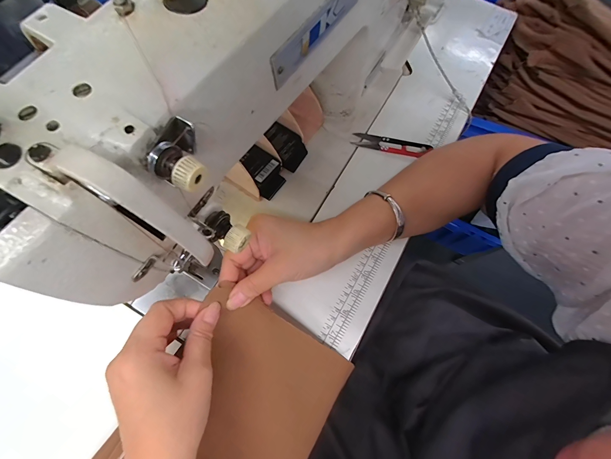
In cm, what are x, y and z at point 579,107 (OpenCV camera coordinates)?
(45.2, -20.2, 47.4)

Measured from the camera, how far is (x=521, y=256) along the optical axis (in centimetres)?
29.6

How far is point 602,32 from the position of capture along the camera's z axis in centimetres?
41.9

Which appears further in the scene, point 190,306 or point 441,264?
point 441,264

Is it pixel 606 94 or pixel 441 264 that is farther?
pixel 441 264

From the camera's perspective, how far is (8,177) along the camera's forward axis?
0.365ft

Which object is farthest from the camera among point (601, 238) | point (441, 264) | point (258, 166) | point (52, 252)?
point (441, 264)

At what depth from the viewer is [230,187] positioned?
0.36 metres

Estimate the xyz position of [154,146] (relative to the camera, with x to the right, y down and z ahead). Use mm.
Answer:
(-68, -38, 130)

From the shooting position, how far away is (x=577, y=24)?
41.9 centimetres

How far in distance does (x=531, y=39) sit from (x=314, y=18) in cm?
46.6

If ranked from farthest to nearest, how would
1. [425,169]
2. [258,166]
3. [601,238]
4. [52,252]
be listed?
[258,166]
[425,169]
[601,238]
[52,252]

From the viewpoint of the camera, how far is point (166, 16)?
143mm

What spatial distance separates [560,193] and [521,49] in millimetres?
361

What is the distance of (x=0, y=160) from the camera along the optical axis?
0.12 m

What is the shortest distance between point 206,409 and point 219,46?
9.32 inches

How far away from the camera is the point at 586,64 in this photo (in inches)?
17.04

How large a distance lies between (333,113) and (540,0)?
1.312 feet

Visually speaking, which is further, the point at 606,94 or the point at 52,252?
the point at 606,94

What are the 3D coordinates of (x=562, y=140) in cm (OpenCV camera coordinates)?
(46.3, -16.0, 51.8)

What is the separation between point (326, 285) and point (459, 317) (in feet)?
0.95

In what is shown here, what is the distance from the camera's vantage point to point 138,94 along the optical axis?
5.10 inches

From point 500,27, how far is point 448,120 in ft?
0.70
